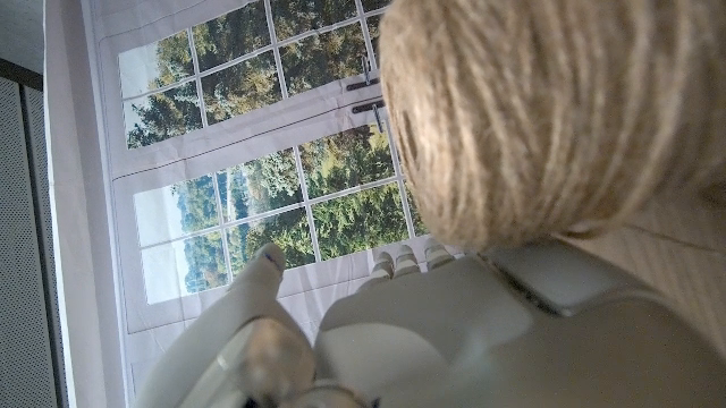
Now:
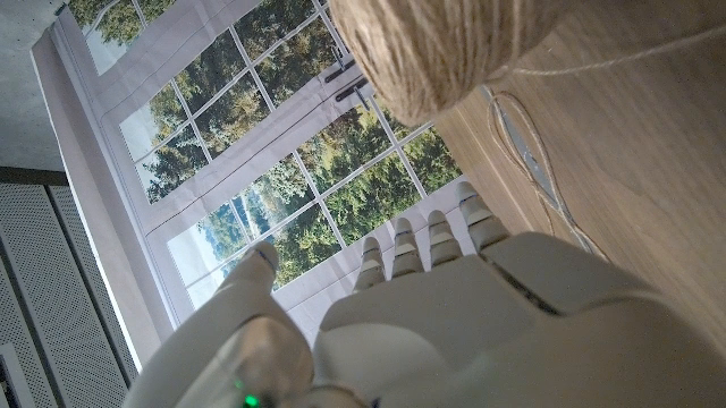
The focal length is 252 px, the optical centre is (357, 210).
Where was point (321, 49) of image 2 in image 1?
[352, 55]
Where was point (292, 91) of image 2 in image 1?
[310, 86]
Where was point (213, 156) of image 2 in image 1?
[210, 123]
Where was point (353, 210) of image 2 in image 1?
[338, 226]
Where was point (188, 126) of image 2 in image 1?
[193, 82]
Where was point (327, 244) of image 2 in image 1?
[301, 251]
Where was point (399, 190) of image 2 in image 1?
[389, 222]
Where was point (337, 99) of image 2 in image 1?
[353, 110]
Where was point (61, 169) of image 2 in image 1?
[40, 75]
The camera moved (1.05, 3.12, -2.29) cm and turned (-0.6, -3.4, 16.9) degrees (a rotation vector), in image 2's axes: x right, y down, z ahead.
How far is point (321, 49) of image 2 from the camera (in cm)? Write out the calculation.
Match in image 1: (352, 55)
Lens distortion: small, but non-square pixels can throw off triangulation
Estimated depth ≈ 56.2 cm
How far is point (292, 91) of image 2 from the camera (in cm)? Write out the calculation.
Match in image 1: (310, 86)
Lens distortion: small, but non-square pixels can throw off triangulation
Estimated depth ≈ 57.3 cm
